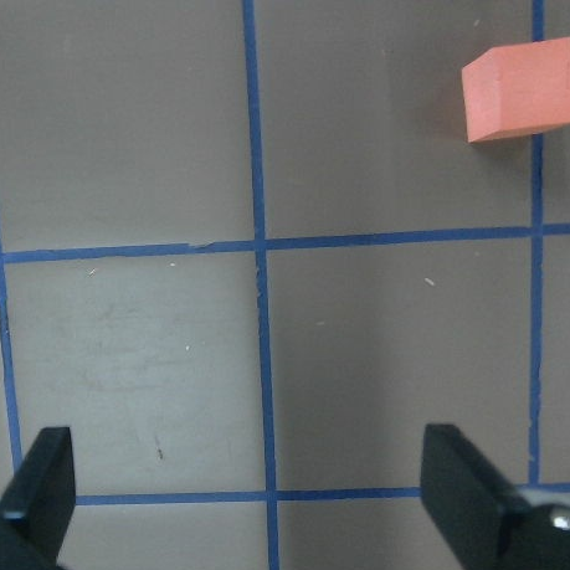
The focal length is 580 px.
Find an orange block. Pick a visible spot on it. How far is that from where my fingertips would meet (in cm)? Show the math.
Where the fingertips would meet: at (246, 437), depth ≈ 15.9 cm
Orange block: at (519, 87), depth ≈ 43.7 cm
Ahead = object depth - fingertip depth = 43.7 - 15.9 = 27.8 cm
Right of the fingertips ≈ 22.6 cm
Down from the fingertips ≈ -19.6 cm
Straight-line distance = √(ahead² + right² + down²) = √(27.8² + 22.6² + (-19.6)²) = 40.8 cm
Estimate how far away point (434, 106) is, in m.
0.499
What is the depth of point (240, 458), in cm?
54.6
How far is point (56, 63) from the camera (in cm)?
50.9
